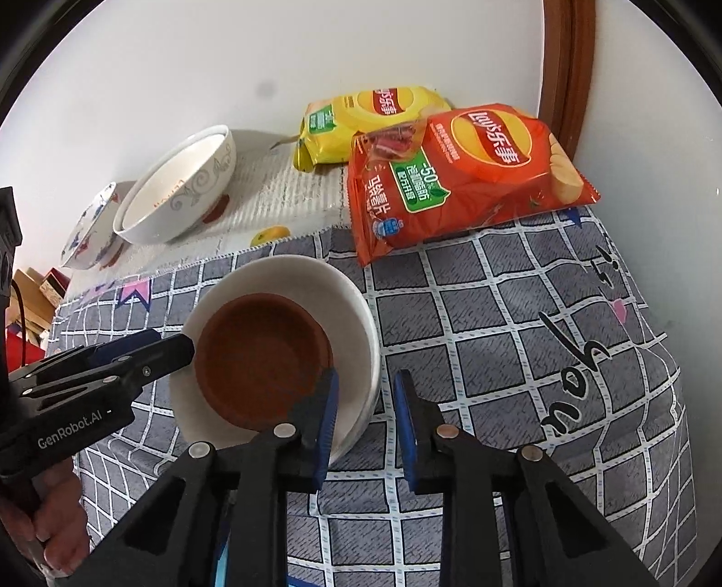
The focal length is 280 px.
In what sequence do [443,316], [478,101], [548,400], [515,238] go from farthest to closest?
[478,101], [515,238], [443,316], [548,400]

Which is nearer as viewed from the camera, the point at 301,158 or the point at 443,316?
the point at 443,316

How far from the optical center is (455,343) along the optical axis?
0.160 metres

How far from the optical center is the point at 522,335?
15.4 cm

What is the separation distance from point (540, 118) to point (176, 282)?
1.787ft

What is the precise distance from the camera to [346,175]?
27.3 centimetres

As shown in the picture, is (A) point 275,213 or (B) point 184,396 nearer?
(B) point 184,396

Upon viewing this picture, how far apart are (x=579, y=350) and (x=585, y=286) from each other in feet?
0.169

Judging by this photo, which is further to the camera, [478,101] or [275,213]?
[478,101]

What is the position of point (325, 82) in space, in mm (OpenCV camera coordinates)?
(-48, -281, 294)

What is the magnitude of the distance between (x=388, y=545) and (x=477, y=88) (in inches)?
19.53

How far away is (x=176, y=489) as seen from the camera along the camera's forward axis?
0.159ft

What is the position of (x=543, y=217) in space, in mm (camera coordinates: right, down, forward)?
(153, -66, 195)

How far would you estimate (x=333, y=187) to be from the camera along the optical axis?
0.879ft

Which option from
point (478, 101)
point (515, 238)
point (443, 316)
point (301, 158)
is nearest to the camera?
point (443, 316)

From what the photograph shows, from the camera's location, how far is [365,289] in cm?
19.1

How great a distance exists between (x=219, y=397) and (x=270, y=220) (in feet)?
0.610

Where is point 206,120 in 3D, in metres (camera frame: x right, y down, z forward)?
(-0.228, -0.257, 0.310)

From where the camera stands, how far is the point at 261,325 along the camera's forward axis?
5.81 inches

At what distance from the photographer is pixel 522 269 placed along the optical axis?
0.180m

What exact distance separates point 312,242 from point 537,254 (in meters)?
0.178

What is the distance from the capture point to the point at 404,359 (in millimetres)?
164

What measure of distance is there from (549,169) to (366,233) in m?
0.145
